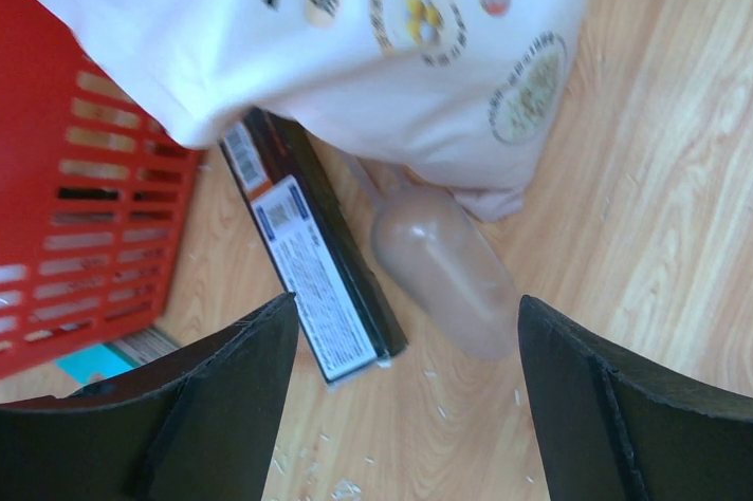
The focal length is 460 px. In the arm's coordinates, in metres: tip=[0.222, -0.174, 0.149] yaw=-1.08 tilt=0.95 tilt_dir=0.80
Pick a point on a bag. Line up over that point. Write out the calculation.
Bag: pixel (417, 77)
Where the gripper would land: (493, 280)
Offset right in the picture ~ -0.005 m
Offset up in the picture ~ 0.081 m
Picture right, in the arm's axes = (cos(yaw), sin(yaw)) = (cos(-1.08), sin(-1.08)) = (0.471, -0.882)
Picture up, in the arm's axes = (-sin(yaw), cos(yaw)) = (0.882, 0.471)
Move = offset right * picture right + offset up * picture up = -0.005 * (0.471, -0.882) + 0.081 * (0.882, 0.471) = (0.069, 0.043) m
Target = tip + move = (0.222, -0.174) + (0.069, 0.043) = (0.291, -0.131) m
Distance to move = sqrt(0.069**2 + 0.043**2) = 0.081 m
Lined up already (within 0.02 m)? 0.081 >= 0.02, so no
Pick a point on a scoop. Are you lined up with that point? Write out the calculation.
Scoop: pixel (435, 255)
Where the gripper would land: (493, 280)
Offset right in the picture ~ -0.029 m
Offset up in the picture ~ 0.014 m
Picture right, in the arm's axes = (cos(yaw), sin(yaw)) = (cos(-1.08), sin(-1.08)) = (0.471, -0.882)
Picture up, in the arm's axes = (-sin(yaw), cos(yaw)) = (0.882, 0.471)
Move = offset right * picture right + offset up * picture up = -0.029 * (0.471, -0.882) + 0.014 * (0.882, 0.471) = (-0.001, 0.032) m
Target = tip + move = (0.222, -0.174) + (-0.001, 0.032) = (0.221, -0.142) m
Distance to move = sqrt((-0.001)**2 + 0.032**2) = 0.032 m
Lined up (within 0.02 m)? 0.032 >= 0.02, so no
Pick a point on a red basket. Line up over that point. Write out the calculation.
Red basket: pixel (74, 170)
Where the gripper would land: (493, 280)
Offset right in the picture ~ -0.217 m
Offset up in the picture ~ 0.059 m
Picture right, in the arm's axes = (cos(yaw), sin(yaw)) = (cos(-1.08), sin(-1.08)) = (0.471, -0.882)
Picture up, in the arm's axes = (-sin(yaw), cos(yaw)) = (0.882, 0.471)
Move = offset right * picture right + offset up * picture up = -0.217 * (0.471, -0.882) + 0.059 * (0.882, 0.471) = (-0.050, 0.219) m
Target = tip + move = (0.222, -0.174) + (-0.050, 0.219) = (0.172, 0.045) m
Distance to move = sqrt((-0.050)**2 + 0.219**2) = 0.225 m
Lined up already (within 0.02 m)? 0.225 >= 0.02, so no
